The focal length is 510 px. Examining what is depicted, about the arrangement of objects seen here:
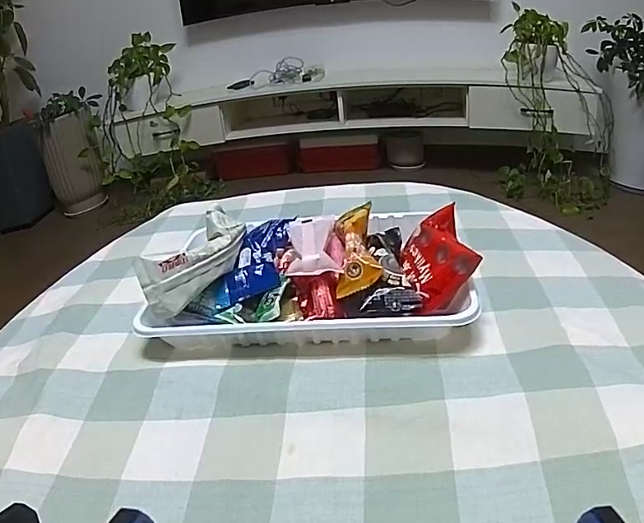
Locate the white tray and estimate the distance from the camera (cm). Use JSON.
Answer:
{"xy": [310, 328], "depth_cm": 37.3}

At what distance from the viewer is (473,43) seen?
2075 millimetres

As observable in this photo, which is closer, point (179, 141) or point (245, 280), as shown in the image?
point (245, 280)

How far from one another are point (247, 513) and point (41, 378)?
0.854 feet

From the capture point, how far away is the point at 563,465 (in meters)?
0.260

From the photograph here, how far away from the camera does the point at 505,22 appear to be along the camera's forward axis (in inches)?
79.11

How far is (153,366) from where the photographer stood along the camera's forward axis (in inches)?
15.58

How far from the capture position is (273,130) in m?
2.192

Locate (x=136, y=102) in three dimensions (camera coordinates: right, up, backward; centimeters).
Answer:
(-86.9, 78.1, -219.3)

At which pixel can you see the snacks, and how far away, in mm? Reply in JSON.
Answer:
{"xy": [314, 265], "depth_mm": 426}

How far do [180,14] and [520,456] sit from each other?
2.339 meters

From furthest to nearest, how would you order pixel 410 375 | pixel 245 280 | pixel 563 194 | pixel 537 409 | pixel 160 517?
pixel 563 194 → pixel 245 280 → pixel 410 375 → pixel 537 409 → pixel 160 517

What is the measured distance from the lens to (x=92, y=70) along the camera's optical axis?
2176mm

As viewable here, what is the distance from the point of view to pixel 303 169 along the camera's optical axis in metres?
2.295

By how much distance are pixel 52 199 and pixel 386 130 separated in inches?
67.76

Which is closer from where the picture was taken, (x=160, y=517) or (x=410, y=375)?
(x=160, y=517)

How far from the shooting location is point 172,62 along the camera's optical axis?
218.3 cm

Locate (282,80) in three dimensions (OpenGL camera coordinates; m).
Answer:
(-0.184, 0.814, -2.150)

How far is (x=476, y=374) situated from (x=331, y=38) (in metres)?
2.095
